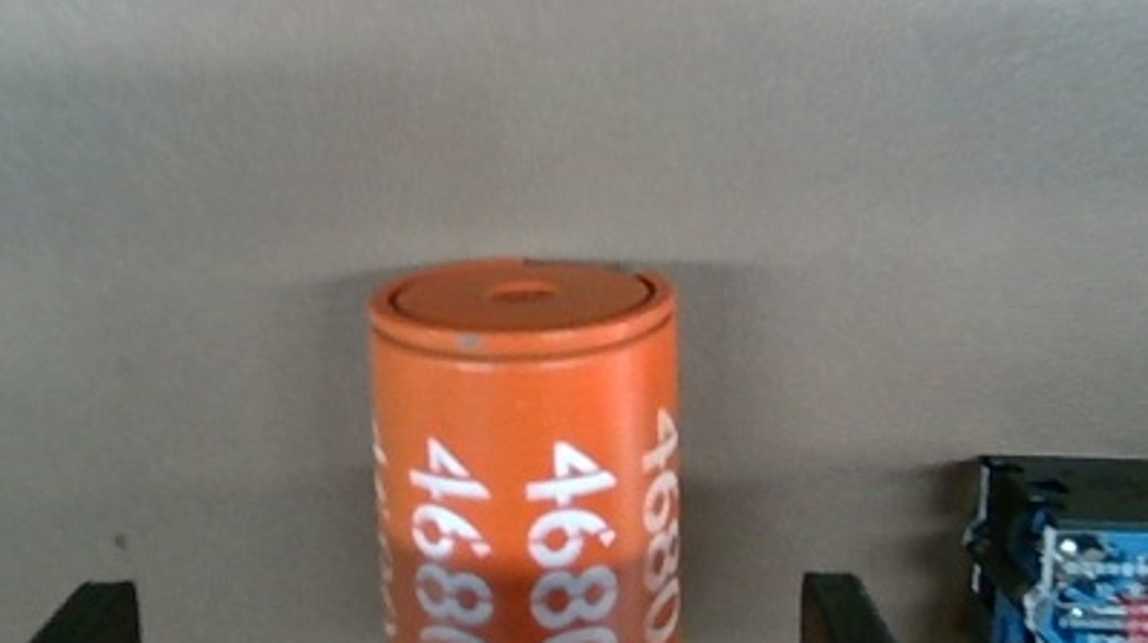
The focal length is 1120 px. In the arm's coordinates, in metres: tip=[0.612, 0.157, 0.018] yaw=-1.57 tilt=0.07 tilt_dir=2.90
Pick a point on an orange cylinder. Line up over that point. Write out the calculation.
Orange cylinder: pixel (526, 572)
Spot straight below the gripper: (478, 602)
Gap right in the picture ≈ 0.007 m
Gap up in the picture ≈ 0.010 m
Picture right, in the arm's axes = (cos(yaw), sin(yaw)) = (cos(-1.57), sin(-1.57)) = (0.001, -1.000)
Picture up, in the arm's axes = (-sin(yaw), cos(yaw)) = (1.000, 0.001)
Move = gap right × picture right + gap up × picture up = 0.007 × (0.001, -1.000) + 0.010 × (1.000, 0.001) = (0.010, -0.007) m
New position = tip + move = (0.612, 0.157) + (0.010, -0.007) = (0.622, 0.150) m
Length of the move = √(0.010² + (-0.007)²) = 0.012 m
Lined up before moving (within 0.02 m)? 0.012 < 0.02, so yes
